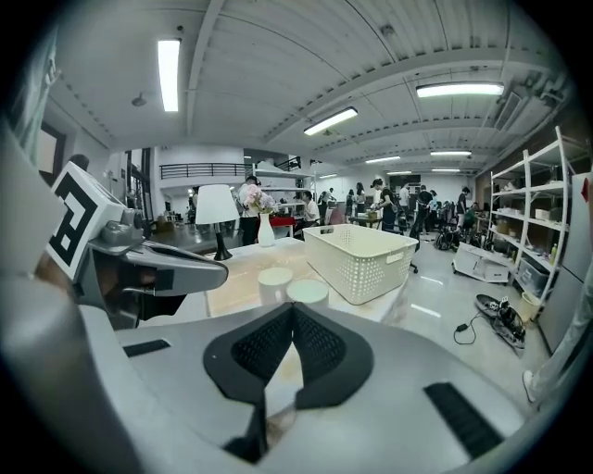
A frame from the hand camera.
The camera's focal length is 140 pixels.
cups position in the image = [275, 283]
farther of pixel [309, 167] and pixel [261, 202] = pixel [309, 167]
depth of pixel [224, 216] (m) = 0.58
